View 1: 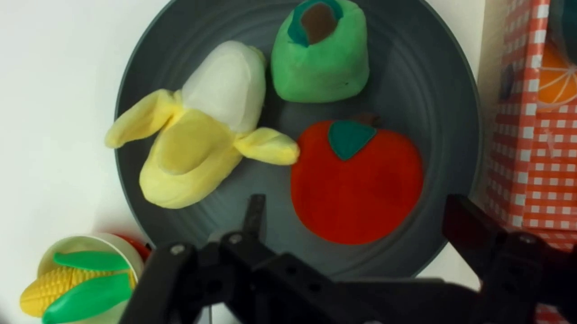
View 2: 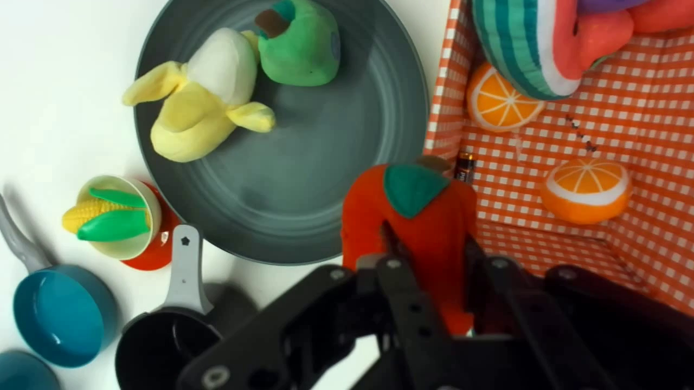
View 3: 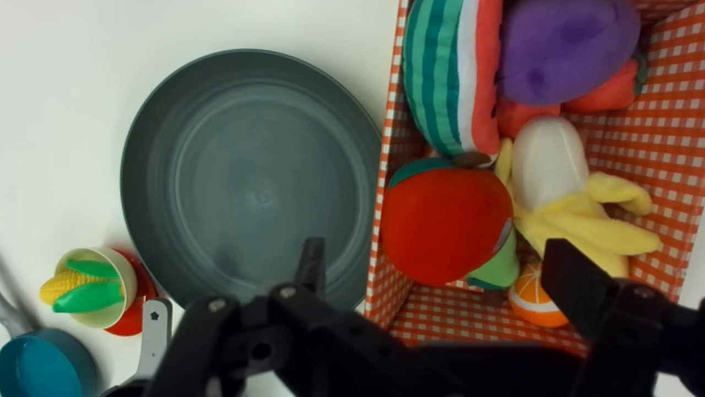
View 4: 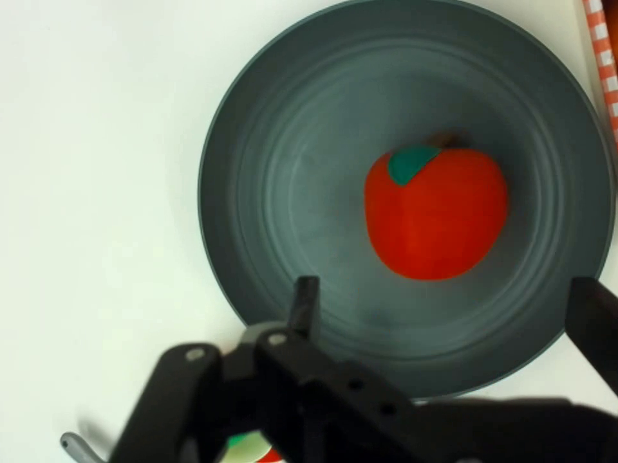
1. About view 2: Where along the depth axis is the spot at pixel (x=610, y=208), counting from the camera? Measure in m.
0.27 metres.
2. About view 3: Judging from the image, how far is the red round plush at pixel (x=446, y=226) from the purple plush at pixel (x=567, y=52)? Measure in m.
0.11 metres.
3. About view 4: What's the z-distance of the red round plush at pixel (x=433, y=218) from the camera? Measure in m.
0.24 metres.
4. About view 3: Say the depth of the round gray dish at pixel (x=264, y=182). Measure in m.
0.37 metres.
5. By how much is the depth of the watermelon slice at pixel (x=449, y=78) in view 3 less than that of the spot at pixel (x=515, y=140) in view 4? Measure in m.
0.07 metres.
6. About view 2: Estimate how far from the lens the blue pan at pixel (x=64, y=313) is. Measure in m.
0.46 metres.
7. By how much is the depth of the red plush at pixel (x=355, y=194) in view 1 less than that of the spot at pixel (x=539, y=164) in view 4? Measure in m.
0.09 metres.
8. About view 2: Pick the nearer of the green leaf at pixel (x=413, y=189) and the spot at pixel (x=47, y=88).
The green leaf at pixel (x=413, y=189).
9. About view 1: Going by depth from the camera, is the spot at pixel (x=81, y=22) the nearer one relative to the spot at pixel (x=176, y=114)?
No.
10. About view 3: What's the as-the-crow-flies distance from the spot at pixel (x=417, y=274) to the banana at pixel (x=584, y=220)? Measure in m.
0.10 metres.
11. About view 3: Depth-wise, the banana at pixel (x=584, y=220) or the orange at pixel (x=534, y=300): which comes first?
The banana.
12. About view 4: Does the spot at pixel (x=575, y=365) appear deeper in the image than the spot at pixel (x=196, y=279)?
No.
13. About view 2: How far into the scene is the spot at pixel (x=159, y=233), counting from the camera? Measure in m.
0.38 metres.
